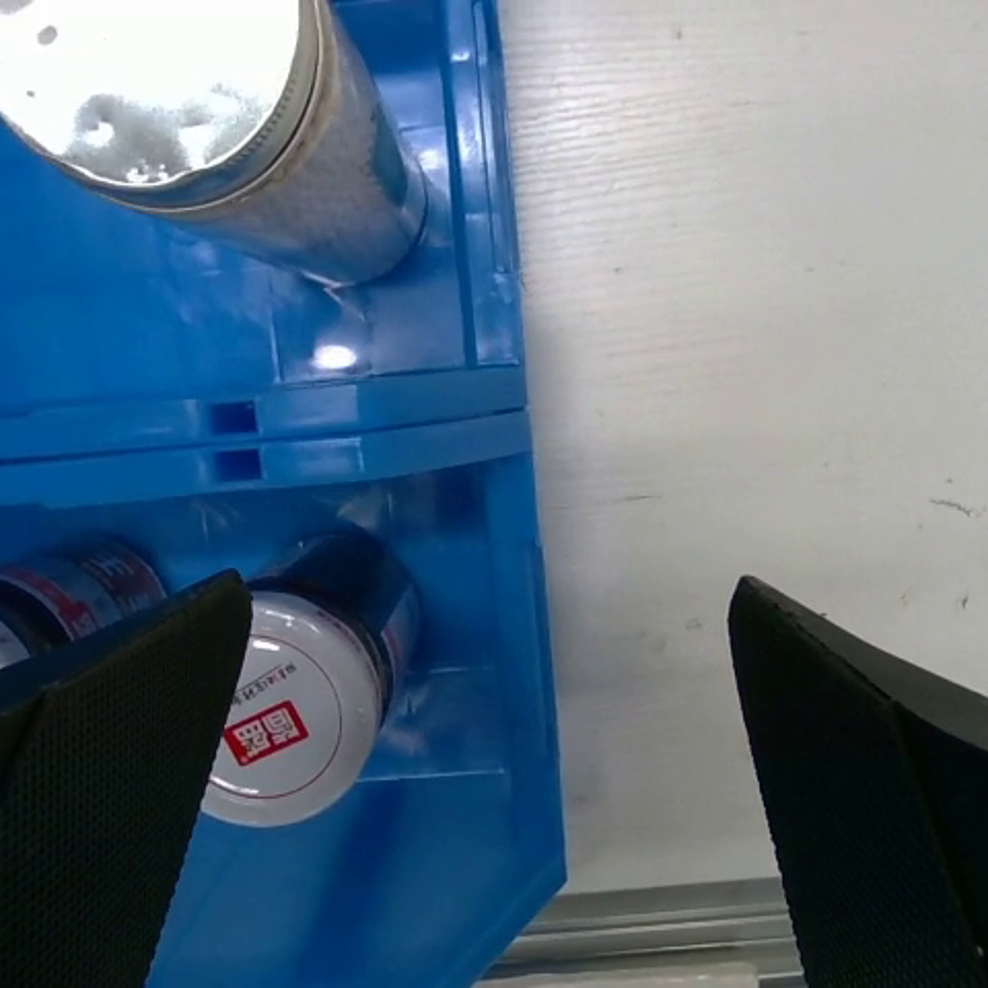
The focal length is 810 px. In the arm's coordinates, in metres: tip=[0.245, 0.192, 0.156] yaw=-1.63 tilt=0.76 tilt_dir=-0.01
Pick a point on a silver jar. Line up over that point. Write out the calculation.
Silver jar: pixel (225, 118)
Where the gripper would land: (514, 521)
Offset right in the image ≈ -0.043 m
Offset up in the image ≈ 0.082 m
Image right, in the arm's axes = (cos(yaw), sin(yaw)) = (cos(-1.63), sin(-1.63)) = (-0.059, -0.998)
Image up, in the arm's axes = (-sin(yaw), cos(yaw)) = (0.998, -0.059)
Move = offset right * image right + offset up * image up = -0.043 * (-0.059, -0.998) + 0.082 * (0.998, -0.059) = (0.084, 0.038) m
Goal = tip + move = (0.245, 0.192) + (0.084, 0.038) = (0.329, 0.230) m
Length of the move = sqrt(0.084^2 + 0.038^2) = 0.092 m
Already lined up (within 0.02 m)? 0.092 >= 0.02, so no
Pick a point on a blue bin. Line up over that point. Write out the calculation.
Blue bin: pixel (48, 320)
Where the gripper would land: (514, 521)
Offset right in the image ≈ -0.168 m
Offset up in the image ≈ 0.062 m
Image right, in the arm's axes = (cos(yaw), sin(yaw)) = (cos(-1.63), sin(-1.63)) = (-0.059, -0.998)
Image up, in the arm's axes = (-sin(yaw), cos(yaw)) = (0.998, -0.059)
Move = offset right * image right + offset up * image up = -0.168 * (-0.059, -0.998) + 0.062 * (0.998, -0.059) = (0.072, 0.164) m
Goal = tip + move = (0.245, 0.192) + (0.072, 0.164) = (0.317, 0.356) m
Length of the move = sqrt(0.072^2 + 0.164^2) = 0.179 m
Already lined up (within 0.02 m)? 0.179 >= 0.02, so no
